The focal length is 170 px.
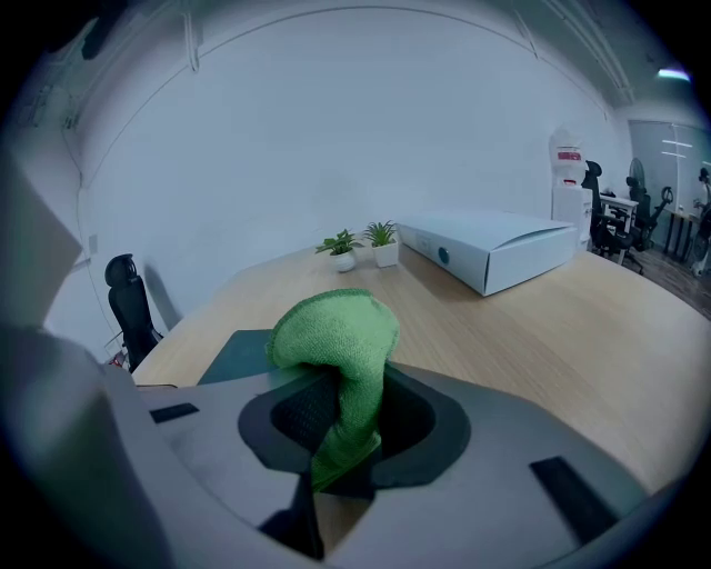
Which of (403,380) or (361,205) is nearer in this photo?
(403,380)

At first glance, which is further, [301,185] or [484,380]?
[301,185]

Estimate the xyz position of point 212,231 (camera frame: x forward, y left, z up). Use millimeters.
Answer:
(743, 798, 261)

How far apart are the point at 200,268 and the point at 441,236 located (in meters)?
1.236

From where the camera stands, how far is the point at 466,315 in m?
0.167

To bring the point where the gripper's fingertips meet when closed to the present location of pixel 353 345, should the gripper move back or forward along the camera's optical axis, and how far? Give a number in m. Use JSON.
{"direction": "back", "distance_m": 0.026}

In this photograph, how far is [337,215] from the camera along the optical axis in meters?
0.769

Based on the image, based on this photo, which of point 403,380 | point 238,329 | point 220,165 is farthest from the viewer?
point 220,165

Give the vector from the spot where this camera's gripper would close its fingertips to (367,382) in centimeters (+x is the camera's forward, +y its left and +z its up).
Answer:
(-2.9, -1.2, 0.0)

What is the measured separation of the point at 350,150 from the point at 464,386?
0.880 m

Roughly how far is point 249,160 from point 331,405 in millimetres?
991

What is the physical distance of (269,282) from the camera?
457 millimetres

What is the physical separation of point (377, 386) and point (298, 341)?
1.88 inches

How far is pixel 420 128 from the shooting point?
631mm

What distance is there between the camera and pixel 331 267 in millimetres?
429

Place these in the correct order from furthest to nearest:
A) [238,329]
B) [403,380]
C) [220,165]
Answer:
[220,165]
[238,329]
[403,380]

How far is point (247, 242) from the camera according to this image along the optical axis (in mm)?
783

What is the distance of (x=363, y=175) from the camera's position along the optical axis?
709 mm

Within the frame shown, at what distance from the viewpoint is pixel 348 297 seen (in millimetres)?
104

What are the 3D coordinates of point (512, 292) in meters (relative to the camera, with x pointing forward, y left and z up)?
(0.169, -0.198, -0.018)

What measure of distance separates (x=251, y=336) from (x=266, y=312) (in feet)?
0.347

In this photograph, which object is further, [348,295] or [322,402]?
[348,295]

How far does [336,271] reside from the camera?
39.2 cm

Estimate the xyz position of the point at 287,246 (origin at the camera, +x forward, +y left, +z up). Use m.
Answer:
(0.805, 0.353, 0.165)

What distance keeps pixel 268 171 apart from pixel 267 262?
17.39 inches

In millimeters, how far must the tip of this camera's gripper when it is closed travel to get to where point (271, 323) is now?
201

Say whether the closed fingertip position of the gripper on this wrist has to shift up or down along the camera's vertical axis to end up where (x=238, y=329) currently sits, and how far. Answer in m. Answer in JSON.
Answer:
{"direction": "down", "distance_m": 0.039}
